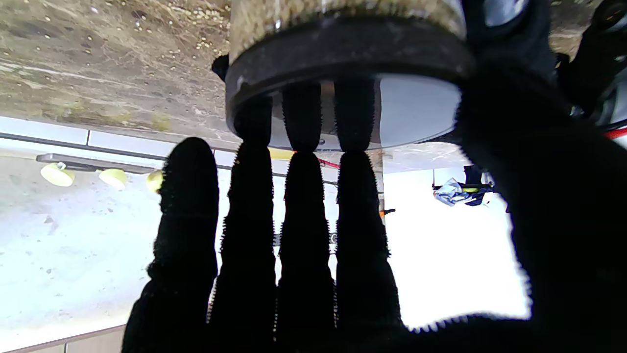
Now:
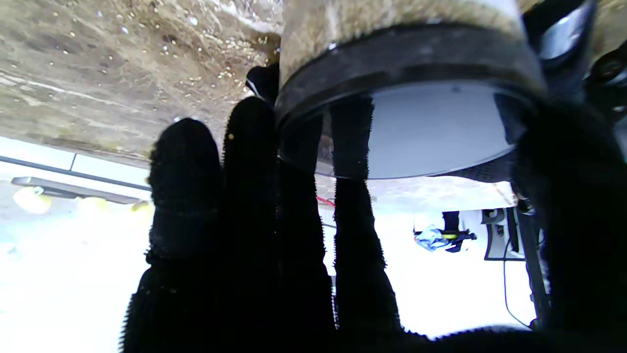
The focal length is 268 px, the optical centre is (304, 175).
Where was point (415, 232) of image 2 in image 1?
[434, 187]
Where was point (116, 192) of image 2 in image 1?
[132, 163]
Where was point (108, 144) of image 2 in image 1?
[114, 119]
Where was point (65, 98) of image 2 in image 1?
[62, 80]
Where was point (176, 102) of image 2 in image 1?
[164, 75]
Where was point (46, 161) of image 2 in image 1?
[63, 138]
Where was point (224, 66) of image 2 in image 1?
[199, 37]
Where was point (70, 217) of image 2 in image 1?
[94, 189]
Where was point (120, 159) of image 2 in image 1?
[129, 132]
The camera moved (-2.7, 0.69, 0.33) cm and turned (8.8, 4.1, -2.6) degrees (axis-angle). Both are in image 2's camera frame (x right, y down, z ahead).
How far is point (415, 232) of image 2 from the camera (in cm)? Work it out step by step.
Match in image 1: (434, 187)
Lens distortion: small
Without the rotation = (434, 187) rotated by (-8.8, -4.1, 2.6) degrees = (412, 233)
Parallax in x = 412 - 415 = -3 px, too small to triangulate
Depth ~ 204.7 cm
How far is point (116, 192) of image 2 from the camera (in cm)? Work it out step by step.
Match in image 1: (132, 163)
Lens distortion: small
Without the rotation = (132, 163) rotated by (-8.8, -4.1, 2.6) degrees = (103, 196)
Parallax in x = 103 - 116 = -13 px
Pixels from centre = 103 - 304 = -201 px
Depth = (focal length * move right - pixels from centre * move ahead) / parallax = (268 * (-2.7) - (-201) * 0.33) / (-13) = (-723.6 - (-66.33)) / (-13) = -657.27 / (-13) = 50.6 cm
